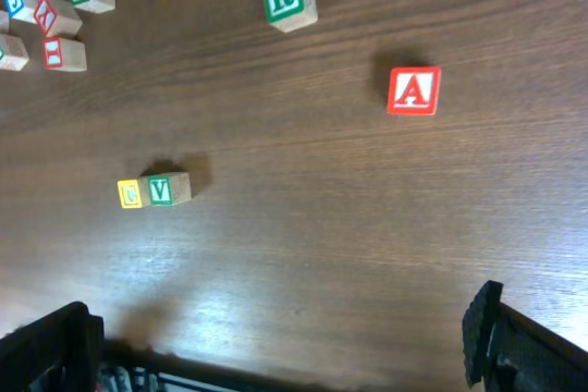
How far forward is the red-lettered block @ (63,50), measured from the fingertips along where the gripper points?
[A] 0.696 m
[B] 0.339 m
=> [B]
how far to strafe and how far to raise or lower to aim at the red-lettered block @ (63,50)
[A] 0.222 m to the right and 0.056 m down
[B] 0.222 m to the right and 0.056 m up
[C] 0.222 m to the left and 0.056 m up
[D] 0.222 m to the left and 0.056 m down
=> [C]
